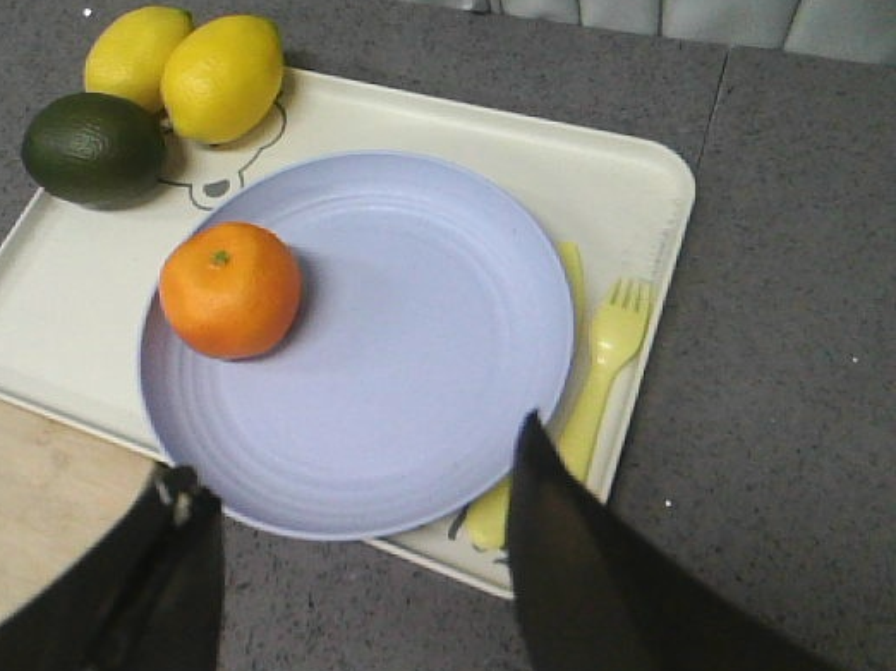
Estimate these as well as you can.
Left/right offset of the tray at column 43, row 335 with respect to the end effector, in cm? Tell me briefly.
Best guess: 17.8 cm left.
What is the forward (approach-axis) distance from the jaw tips to the orange at column 230, row 284, in cm? Tell me briefly.
Something like 28.8 cm.
Under 20 cm from my fingertips to the plate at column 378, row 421? Reply YES or NO.
NO
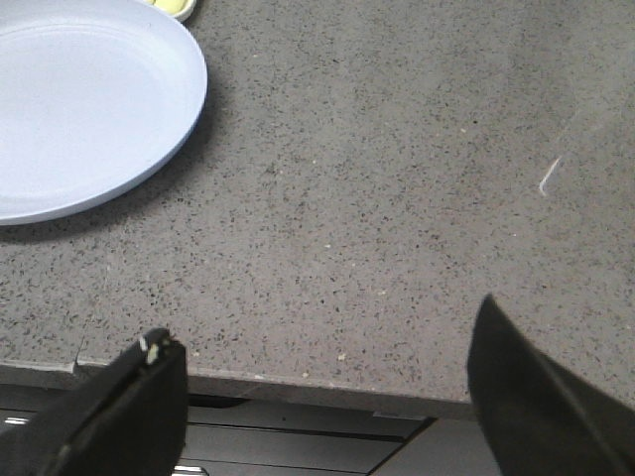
Left/right offset of the plate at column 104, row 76 with respect to the end effector, in cm? Tell me briefly.
Best guess: 16.7 cm left.
What is the forward (approach-axis) distance from the jaw tips to the plate, in cm? Tell me briefly.
Something like 29.7 cm.
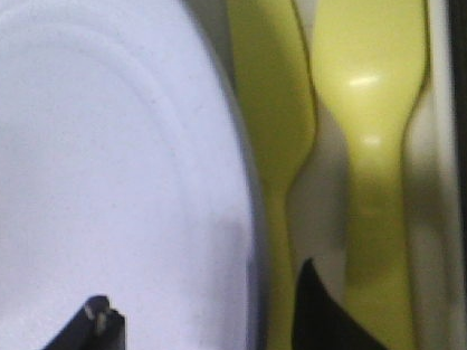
Left/right offset of the plate at column 37, row 74 with respect to the end effector, in cm? Tell me briefly.
Best guess: 6.1 cm left.
What is the forward (approach-axis) distance from the jaw tips to the plate at column 37, row 74, in cm? Tell me briefly.
Something like 10.3 cm.
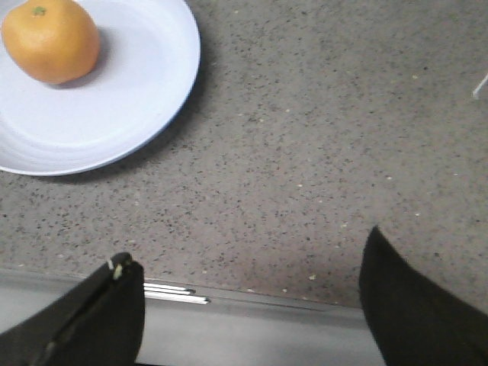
Left/right offset of the orange with respect to the end effector, in cm? Tell me briefly.
Best guess: 15.3 cm left.
What is the forward (approach-axis) distance from the jaw tips to the plate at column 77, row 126, in cm? Tell me briefly.
Something like 22.3 cm.
